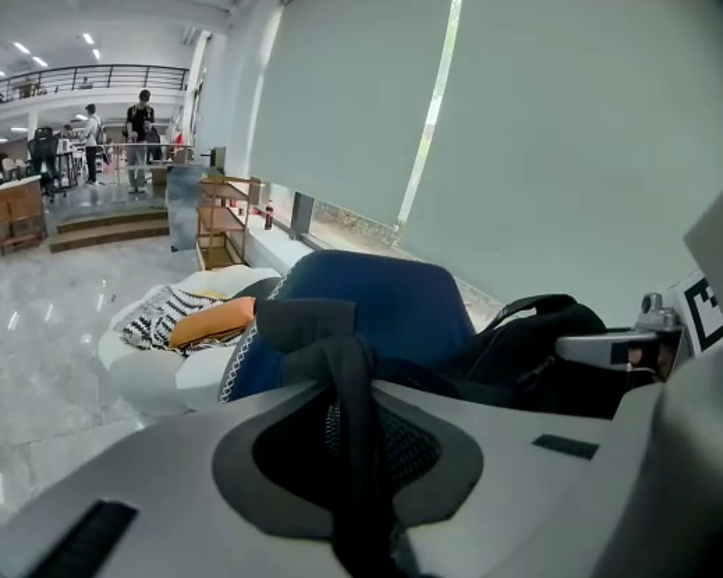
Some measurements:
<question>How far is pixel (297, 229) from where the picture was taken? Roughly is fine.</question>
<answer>Looks like 141 cm.</answer>
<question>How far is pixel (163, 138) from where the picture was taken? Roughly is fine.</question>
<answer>Looks like 352 cm.</answer>
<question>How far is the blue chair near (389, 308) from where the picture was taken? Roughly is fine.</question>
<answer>Looks like 31 cm.</answer>
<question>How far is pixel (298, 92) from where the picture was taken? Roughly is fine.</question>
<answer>Looks like 102 cm.</answer>
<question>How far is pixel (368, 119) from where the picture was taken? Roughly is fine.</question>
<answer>Looks like 80 cm.</answer>
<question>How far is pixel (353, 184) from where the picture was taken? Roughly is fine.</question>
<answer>Looks like 94 cm.</answer>
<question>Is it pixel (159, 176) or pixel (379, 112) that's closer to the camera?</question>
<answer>Should be pixel (379, 112).</answer>
